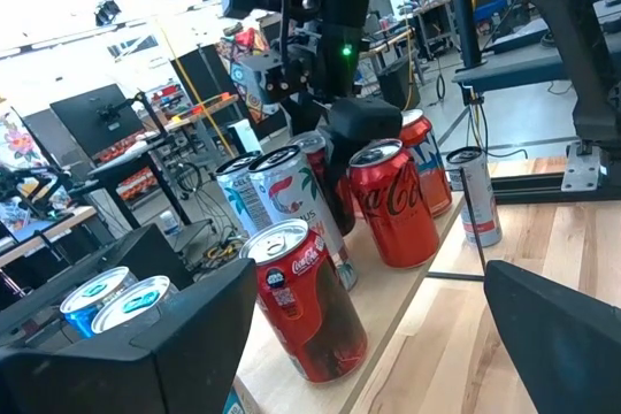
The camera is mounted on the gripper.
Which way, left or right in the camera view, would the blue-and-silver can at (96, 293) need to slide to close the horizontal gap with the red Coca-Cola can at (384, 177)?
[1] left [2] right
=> [2]
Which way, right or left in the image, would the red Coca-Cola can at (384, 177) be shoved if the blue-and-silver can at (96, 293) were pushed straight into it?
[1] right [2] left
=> [1]
